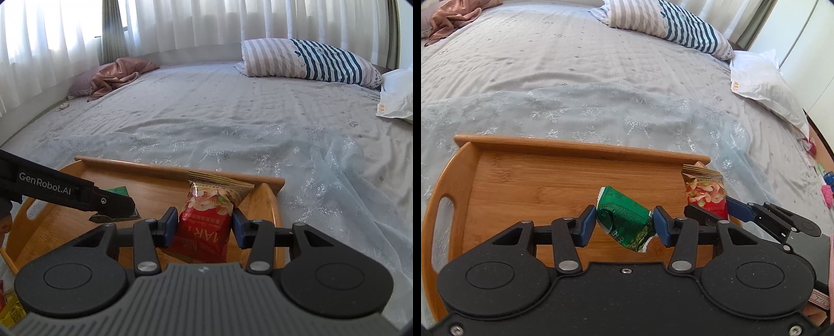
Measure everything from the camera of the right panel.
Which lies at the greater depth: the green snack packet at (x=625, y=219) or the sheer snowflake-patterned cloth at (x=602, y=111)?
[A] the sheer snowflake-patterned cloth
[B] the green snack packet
[A] the sheer snowflake-patterned cloth
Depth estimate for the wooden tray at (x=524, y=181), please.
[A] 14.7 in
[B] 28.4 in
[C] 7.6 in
[C] 7.6 in
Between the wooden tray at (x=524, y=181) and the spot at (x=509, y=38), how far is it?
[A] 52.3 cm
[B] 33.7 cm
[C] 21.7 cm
[A] 52.3 cm
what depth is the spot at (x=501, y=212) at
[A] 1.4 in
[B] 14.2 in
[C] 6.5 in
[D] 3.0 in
[C] 6.5 in
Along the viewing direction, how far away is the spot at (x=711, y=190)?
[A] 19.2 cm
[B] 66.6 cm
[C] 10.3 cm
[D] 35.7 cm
[A] 19.2 cm
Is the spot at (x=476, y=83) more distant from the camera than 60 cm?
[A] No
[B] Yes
[A] No
